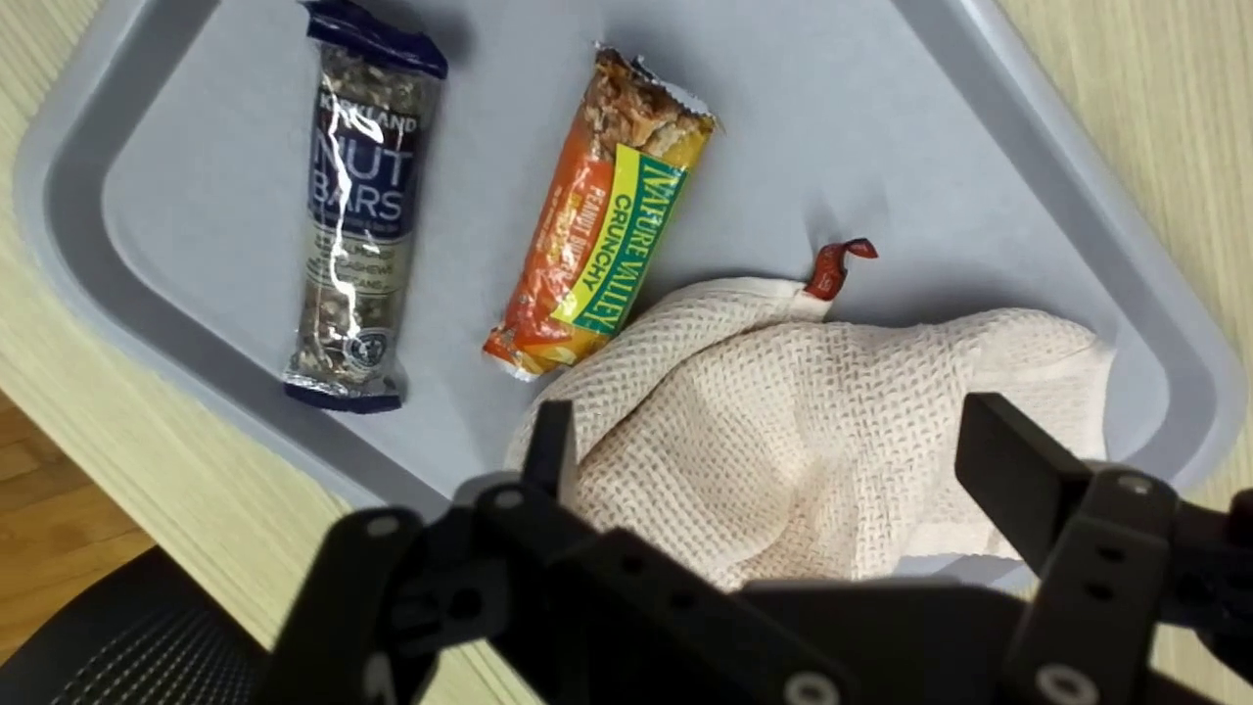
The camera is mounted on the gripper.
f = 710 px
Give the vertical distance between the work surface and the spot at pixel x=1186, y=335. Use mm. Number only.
16
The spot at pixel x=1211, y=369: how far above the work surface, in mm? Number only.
18
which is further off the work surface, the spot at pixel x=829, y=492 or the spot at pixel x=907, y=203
spot at pixel x=829, y=492
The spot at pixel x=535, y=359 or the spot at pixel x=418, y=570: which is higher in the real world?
spot at pixel x=418, y=570
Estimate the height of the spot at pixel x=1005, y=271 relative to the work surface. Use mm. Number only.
0
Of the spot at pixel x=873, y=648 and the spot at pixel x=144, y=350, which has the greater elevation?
spot at pixel x=873, y=648
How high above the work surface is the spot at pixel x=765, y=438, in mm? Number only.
17
